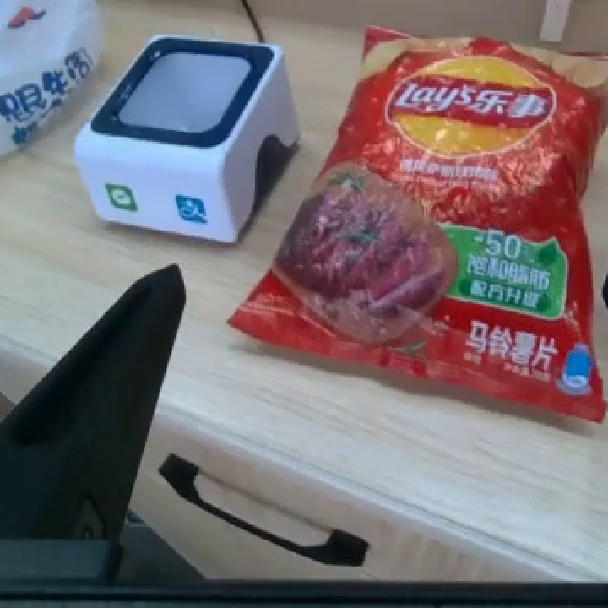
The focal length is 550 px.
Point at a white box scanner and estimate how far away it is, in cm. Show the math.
Location: (184, 144)
Edge pixels: (96, 116), (290, 150)
Span in pixels = sqrt((290 - 96)^2 + (150 - 116)^2) = 197 px
True span ≈ 11.5 cm
Depth = focal length * true span / span in pixels = 550 * 11.5 / 197 = 32.1 cm
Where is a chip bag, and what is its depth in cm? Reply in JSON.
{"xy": [424, 284], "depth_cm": 23.9}
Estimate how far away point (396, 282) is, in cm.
24.1
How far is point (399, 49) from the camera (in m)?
0.319
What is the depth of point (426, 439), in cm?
24.5
